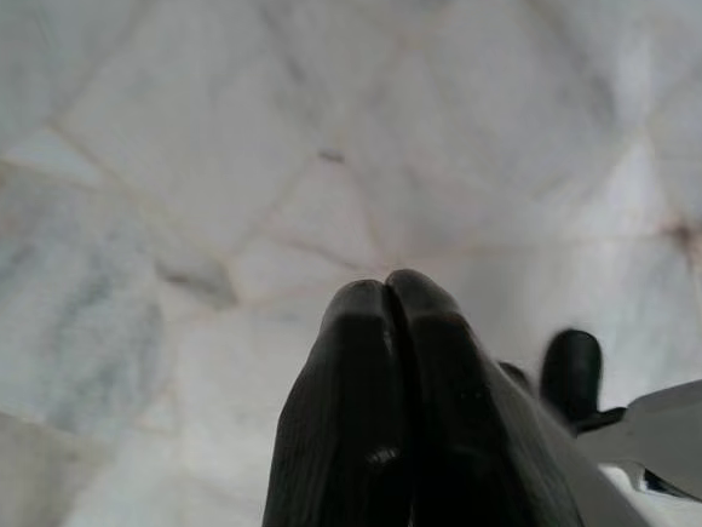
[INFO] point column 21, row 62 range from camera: 0.833 metres
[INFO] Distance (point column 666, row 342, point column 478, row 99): 0.400 metres
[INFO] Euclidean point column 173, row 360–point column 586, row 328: 0.547 metres
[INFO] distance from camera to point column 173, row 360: 0.656 metres
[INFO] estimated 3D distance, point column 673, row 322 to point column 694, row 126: 0.262 metres
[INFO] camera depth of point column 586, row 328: 0.632 metres
